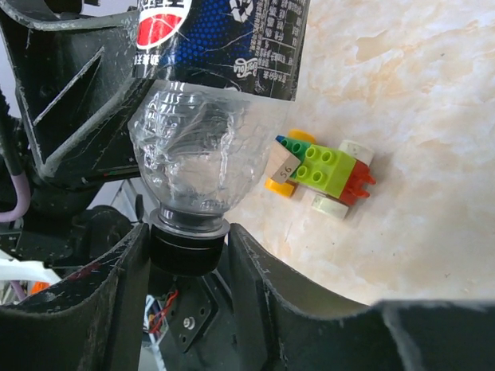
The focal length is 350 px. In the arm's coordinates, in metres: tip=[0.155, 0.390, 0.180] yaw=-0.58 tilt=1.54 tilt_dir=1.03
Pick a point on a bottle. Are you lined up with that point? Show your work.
Bottle: pixel (202, 128)
Where the gripper would land, going straight down: (386, 305)
Gap right in the picture ≈ 0.047 m, ignoring height (the point only appears left of the landing spot because of the viewpoint)
Gap up in the picture ≈ 0.003 m
Picture right, in the arm's axes = (cos(yaw), sin(yaw)) = (cos(-0.58), sin(-0.58)) = (0.836, -0.548)
Picture up, in the arm's axes = (-sin(yaw), cos(yaw)) = (0.548, 0.836)
Move = gap right * picture right + gap up * picture up = 0.047 * (0.836, -0.548) + 0.003 * (0.548, 0.836) = (0.041, -0.023) m
Target = tip + move = (0.155, 0.390) + (0.041, -0.023) = (0.196, 0.367) m
Distance to move = sqrt(0.041^2 + (-0.023)^2) = 0.047 m
Lined up (within 0.02 m)? 0.047 >= 0.02, so no
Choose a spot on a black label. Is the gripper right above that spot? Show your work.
Black label: pixel (221, 36)
Where the gripper would land, going straight down: (386, 305)
Gap right in the picture ≈ 0.070 m, ignoring height (the point only appears left of the landing spot because of the viewpoint)
Gap up in the picture ≈ 0.012 m
Picture right, in the arm's axes = (cos(yaw), sin(yaw)) = (cos(-0.58), sin(-0.58)) = (0.836, -0.548)
Picture up, in the arm's axes = (-sin(yaw), cos(yaw)) = (0.548, 0.836)
Move = gap right * picture right + gap up * picture up = 0.070 * (0.836, -0.548) + 0.012 * (0.548, 0.836) = (0.065, -0.028) m
Target = tip + move = (0.155, 0.390) + (0.065, -0.028) = (0.220, 0.362) m
Distance to move = sqrt(0.065^2 + (-0.028)^2) = 0.071 m
Lined up (within 0.02 m)? 0.071 >= 0.02, so no
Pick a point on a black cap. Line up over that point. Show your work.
Black cap: pixel (186, 255)
Where the gripper would land, going straight down: (386, 305)
Gap right in the picture ≈ 0.009 m, ignoring height (the point only appears left of the landing spot because of the viewpoint)
Gap up in the picture ≈ -0.018 m, ignoring height (the point only appears above the landing spot because of the viewpoint)
Picture right, in the arm's axes = (cos(yaw), sin(yaw)) = (cos(-0.58), sin(-0.58)) = (0.836, -0.548)
Picture up, in the arm's axes = (-sin(yaw), cos(yaw)) = (0.548, 0.836)
Move = gap right * picture right + gap up * picture up = 0.009 * (0.836, -0.548) + (-0.018) * (0.548, 0.836) = (-0.002, -0.020) m
Target = tip + move = (0.155, 0.390) + (-0.002, -0.020) = (0.153, 0.370) m
Distance to move = sqrt((-0.002)^2 + (-0.020)^2) = 0.02010 m
Lined up already (within 0.02 m)? 0.02010 >= 0.02, so no
